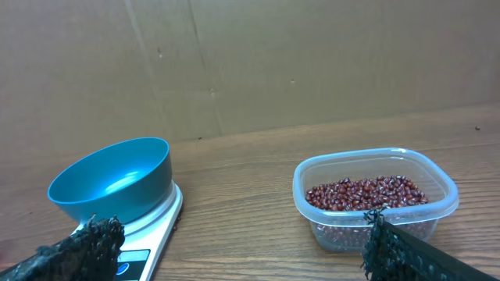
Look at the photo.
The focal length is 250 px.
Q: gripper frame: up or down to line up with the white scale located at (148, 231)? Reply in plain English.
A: It's down.
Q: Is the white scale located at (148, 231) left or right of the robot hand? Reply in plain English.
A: Left, no doubt.
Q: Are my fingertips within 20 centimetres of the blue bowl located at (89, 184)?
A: no
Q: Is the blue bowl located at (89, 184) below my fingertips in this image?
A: No.
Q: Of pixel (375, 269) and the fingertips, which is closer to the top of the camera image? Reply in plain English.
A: The fingertips are nearer the top of the camera image than pixel (375, 269).
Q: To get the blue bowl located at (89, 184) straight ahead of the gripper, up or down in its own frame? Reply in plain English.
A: The gripper should go down.
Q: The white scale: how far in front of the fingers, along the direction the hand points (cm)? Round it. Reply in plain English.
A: About 19 centimetres, forward only.
